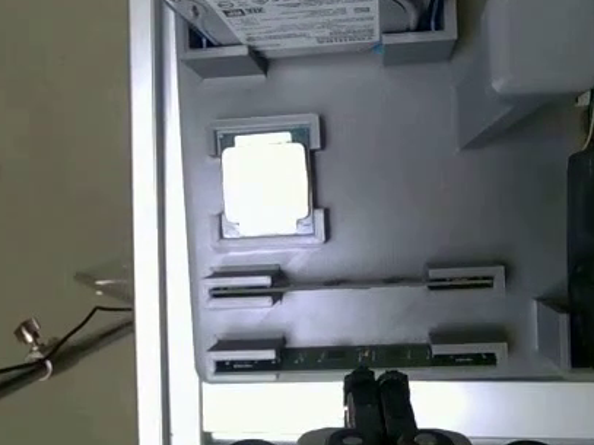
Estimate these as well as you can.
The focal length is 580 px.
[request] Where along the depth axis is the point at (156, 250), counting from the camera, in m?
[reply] 0.316 meters
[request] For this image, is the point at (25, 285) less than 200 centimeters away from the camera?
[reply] yes
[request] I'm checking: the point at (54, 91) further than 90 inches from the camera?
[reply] no
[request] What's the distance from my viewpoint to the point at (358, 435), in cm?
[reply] 11.5 centimeters
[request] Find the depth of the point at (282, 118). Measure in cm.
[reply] 28.7 centimeters
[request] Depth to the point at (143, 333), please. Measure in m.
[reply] 0.318 meters
